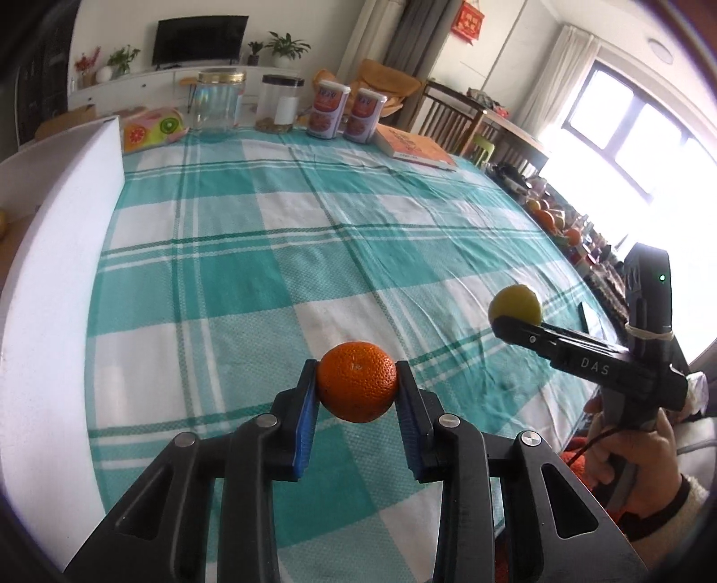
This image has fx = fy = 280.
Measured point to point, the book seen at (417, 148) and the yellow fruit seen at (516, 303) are 0.508 m apart.
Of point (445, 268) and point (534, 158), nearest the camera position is point (445, 268).
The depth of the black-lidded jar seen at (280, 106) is 0.415 m.
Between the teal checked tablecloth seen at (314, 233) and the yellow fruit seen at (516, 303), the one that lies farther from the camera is the teal checked tablecloth.
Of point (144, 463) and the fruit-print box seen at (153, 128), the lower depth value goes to point (144, 463).
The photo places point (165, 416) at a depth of 0.139 m.
